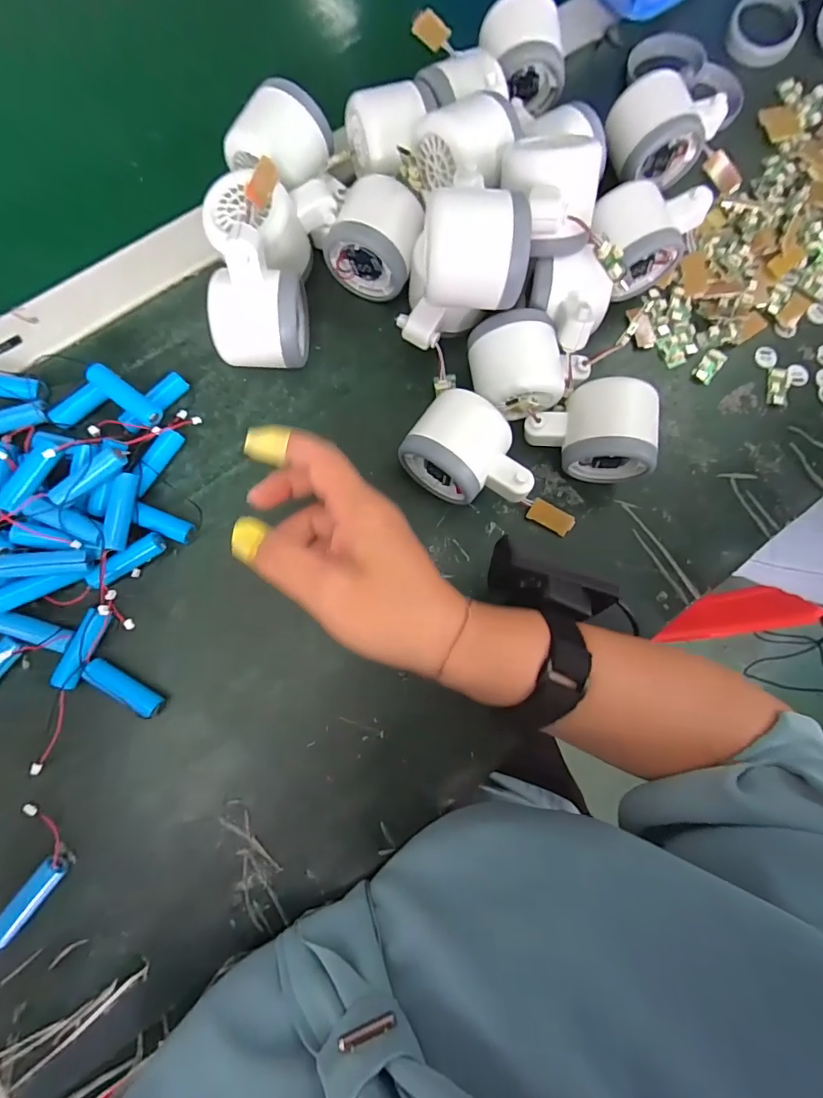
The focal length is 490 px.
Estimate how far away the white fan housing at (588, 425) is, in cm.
33.3
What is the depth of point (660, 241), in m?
0.327
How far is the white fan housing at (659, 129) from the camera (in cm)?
37.3
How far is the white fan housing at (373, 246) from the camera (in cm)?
34.2
